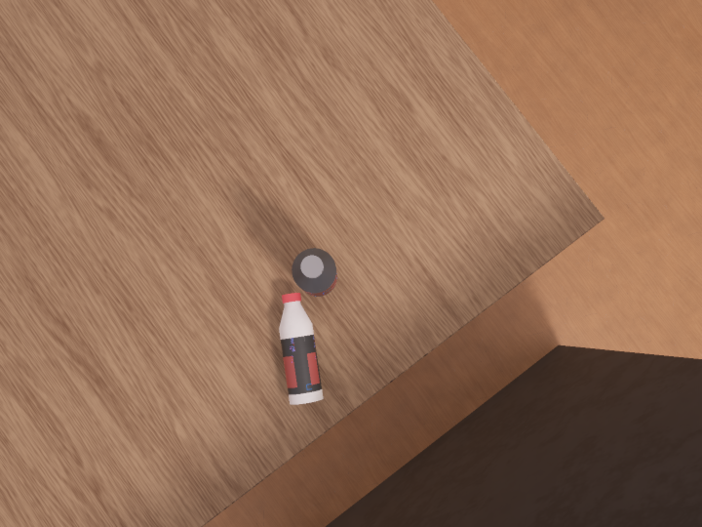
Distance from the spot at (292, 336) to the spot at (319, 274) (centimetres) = 17.1 cm
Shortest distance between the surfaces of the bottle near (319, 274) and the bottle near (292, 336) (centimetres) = 0.6 cm
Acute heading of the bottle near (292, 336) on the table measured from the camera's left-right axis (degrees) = 81 deg
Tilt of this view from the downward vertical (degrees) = 6 deg
